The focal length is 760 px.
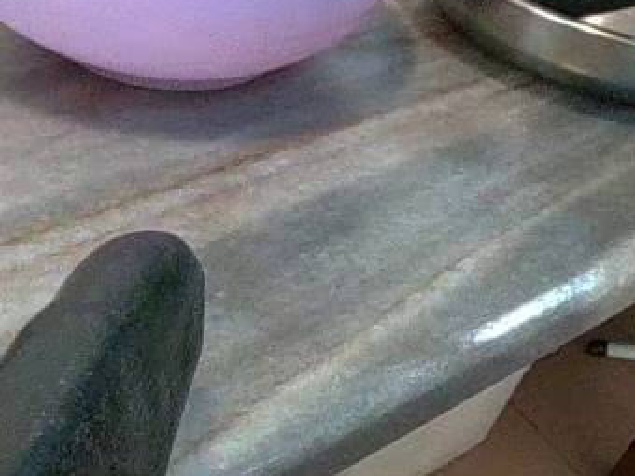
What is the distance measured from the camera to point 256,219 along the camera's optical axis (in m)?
0.18

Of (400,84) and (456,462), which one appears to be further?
(456,462)

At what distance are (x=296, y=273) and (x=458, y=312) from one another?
3.8cm

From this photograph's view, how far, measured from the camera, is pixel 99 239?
0.17 metres

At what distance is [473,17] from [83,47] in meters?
0.14

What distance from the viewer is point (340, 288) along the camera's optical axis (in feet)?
0.56

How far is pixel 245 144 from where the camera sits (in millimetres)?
206

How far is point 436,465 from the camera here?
965 mm

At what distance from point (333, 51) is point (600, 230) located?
107 mm

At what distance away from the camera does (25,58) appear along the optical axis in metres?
0.22

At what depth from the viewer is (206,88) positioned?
8.61 inches

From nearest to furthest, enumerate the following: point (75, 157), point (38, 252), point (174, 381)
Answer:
point (174, 381)
point (38, 252)
point (75, 157)

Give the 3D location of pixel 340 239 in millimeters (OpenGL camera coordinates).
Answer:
(6, -1, -182)

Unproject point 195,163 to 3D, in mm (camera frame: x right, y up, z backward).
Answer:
(-31, 19, -196)

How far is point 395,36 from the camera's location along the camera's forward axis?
26.9 cm

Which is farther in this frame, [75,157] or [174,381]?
[75,157]

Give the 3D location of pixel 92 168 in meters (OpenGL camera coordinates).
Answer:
(-0.054, 0.017, -0.188)

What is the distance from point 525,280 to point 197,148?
3.57 inches

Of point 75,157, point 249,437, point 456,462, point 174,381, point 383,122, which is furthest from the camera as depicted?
point 456,462

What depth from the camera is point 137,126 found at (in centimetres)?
20.4

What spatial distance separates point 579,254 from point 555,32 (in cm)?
9.1

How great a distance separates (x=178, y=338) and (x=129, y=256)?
12 mm
